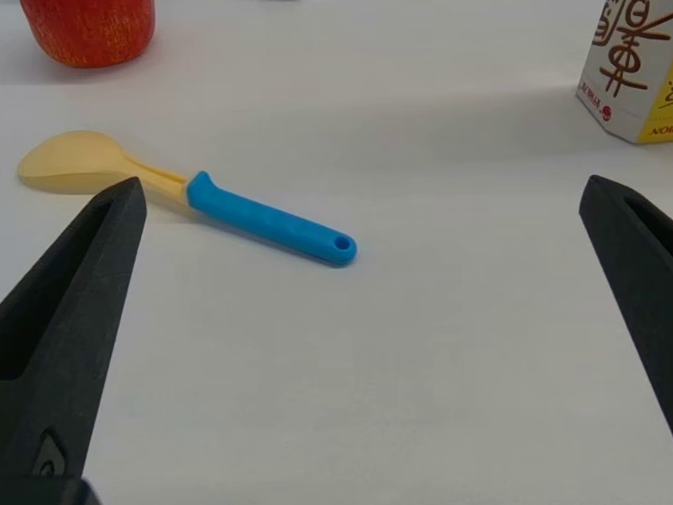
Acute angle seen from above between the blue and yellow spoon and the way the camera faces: 71 degrees
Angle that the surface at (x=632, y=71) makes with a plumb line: 4 degrees
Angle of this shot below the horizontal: 46 degrees
